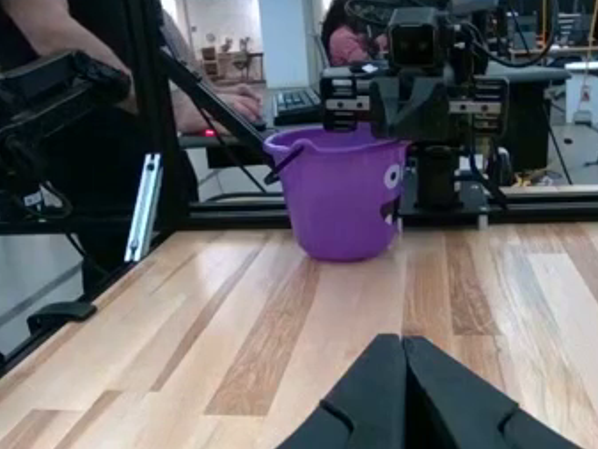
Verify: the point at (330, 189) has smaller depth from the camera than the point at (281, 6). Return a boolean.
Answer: True
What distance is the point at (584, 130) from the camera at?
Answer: The camera is 5.243 m from the point at (584, 130).
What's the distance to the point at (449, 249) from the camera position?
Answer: It's about 0.659 m away.
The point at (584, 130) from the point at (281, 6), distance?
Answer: Around 3.002 m.
